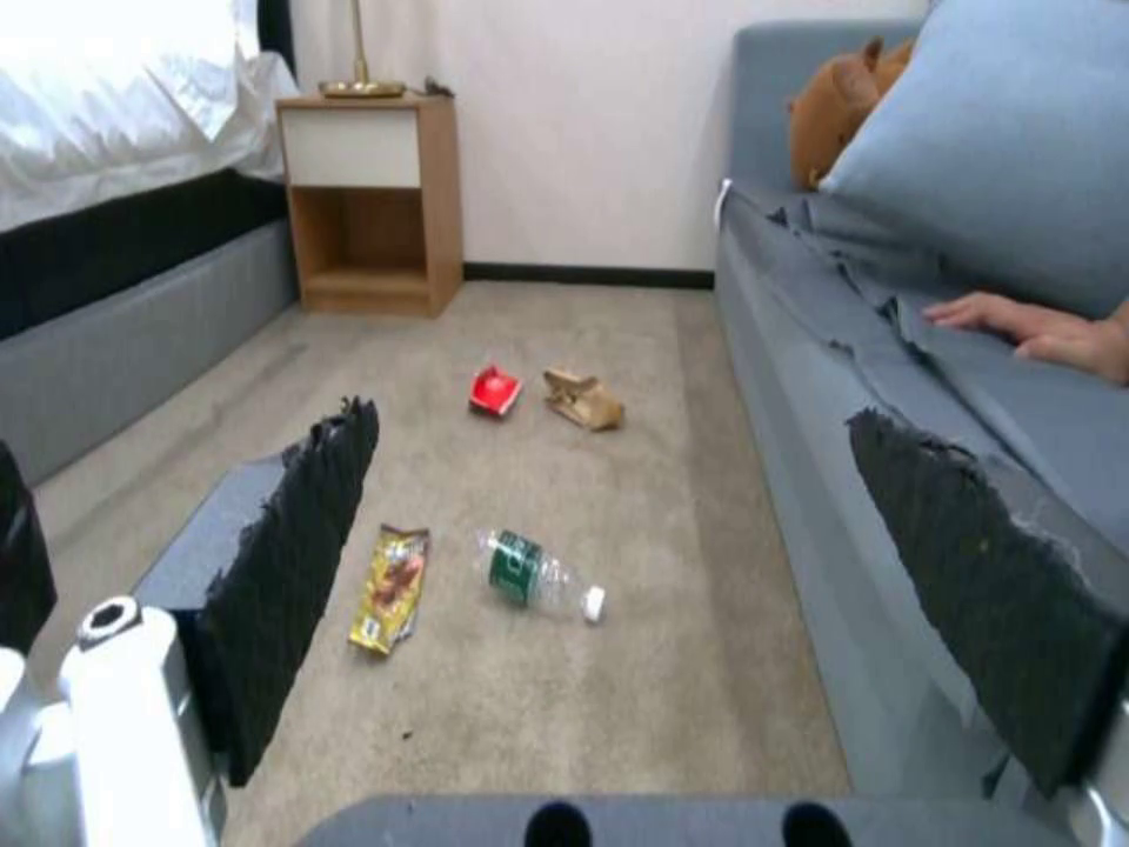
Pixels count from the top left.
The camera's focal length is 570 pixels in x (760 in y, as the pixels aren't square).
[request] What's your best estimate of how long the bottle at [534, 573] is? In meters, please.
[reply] 0.212m
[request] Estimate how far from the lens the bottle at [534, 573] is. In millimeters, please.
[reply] 737mm
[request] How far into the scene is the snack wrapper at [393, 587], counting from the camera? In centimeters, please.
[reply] 78.0cm
